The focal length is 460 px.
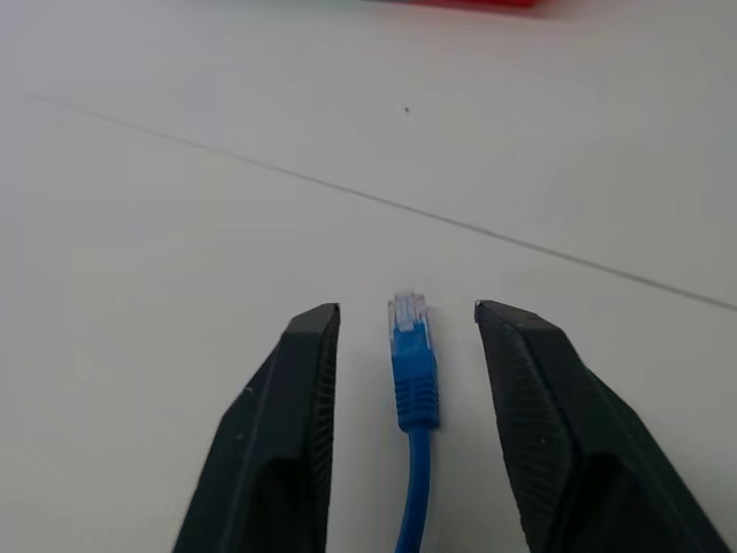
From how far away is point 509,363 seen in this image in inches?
3.09

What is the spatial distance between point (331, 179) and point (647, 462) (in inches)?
7.05

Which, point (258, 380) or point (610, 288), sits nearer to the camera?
point (258, 380)

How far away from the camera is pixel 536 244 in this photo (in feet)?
0.570

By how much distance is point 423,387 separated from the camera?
0.406 feet

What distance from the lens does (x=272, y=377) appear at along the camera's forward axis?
68 millimetres

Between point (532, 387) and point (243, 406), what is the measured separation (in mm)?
43

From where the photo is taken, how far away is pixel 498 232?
180mm

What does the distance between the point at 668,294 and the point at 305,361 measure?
0.139 m

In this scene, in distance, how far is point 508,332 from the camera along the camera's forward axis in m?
0.079

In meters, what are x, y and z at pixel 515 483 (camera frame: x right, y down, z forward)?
(0.026, 0.035, 0.075)

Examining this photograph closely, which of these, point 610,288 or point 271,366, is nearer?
point 271,366

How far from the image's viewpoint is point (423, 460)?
11.5 centimetres

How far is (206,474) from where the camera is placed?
0.060 meters

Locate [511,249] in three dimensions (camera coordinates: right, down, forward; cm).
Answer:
(5.7, -1.0, 17.3)

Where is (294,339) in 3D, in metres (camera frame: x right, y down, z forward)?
(-0.011, 0.011, 0.076)

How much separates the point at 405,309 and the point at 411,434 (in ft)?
0.127

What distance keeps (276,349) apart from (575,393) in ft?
0.151

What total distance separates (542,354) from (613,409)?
0.012m

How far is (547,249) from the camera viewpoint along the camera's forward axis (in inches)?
6.75
